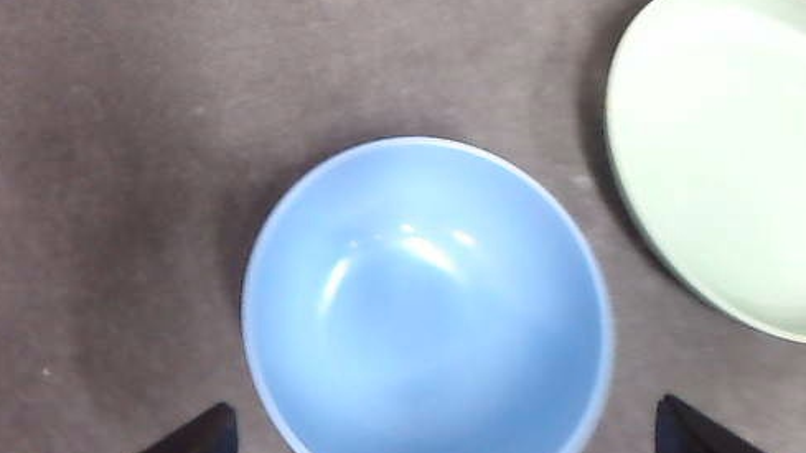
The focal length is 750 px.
Along the tool axis, the plate at (775, 160) sits beyond the tool tip by 29.2 cm.
Right now, the bowl at (426, 326) is 19.3 cm from the gripper tips.
Horizontally, the plate at (775, 160) is offset from the gripper to the right.
